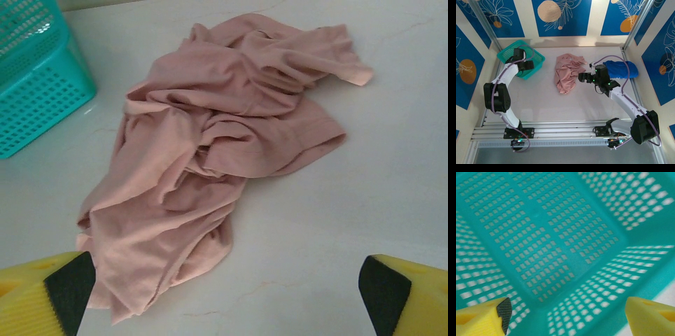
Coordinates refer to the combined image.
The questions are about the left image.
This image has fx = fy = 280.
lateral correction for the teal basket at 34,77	left
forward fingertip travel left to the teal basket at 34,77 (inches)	11.7
